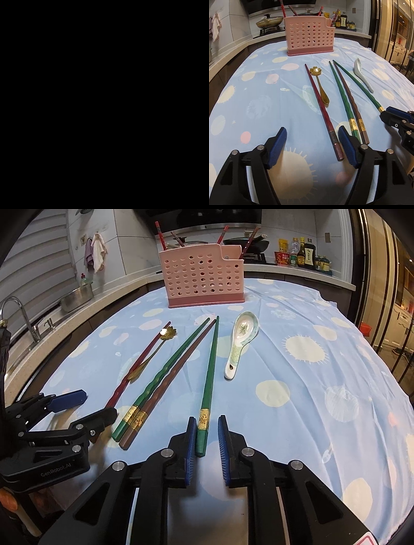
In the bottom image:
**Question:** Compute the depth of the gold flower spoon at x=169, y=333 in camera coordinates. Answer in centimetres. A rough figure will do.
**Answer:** Its depth is about 23 cm.

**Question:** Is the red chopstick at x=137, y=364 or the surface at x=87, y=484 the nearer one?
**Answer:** Closer: the surface at x=87, y=484

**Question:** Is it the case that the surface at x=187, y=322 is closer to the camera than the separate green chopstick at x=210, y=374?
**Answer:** No

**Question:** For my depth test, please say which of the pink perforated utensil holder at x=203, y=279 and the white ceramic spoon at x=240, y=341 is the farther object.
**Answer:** Probably the pink perforated utensil holder.

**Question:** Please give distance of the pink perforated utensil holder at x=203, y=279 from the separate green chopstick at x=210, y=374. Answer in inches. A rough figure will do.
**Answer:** Roughly 10 in in a straight line.

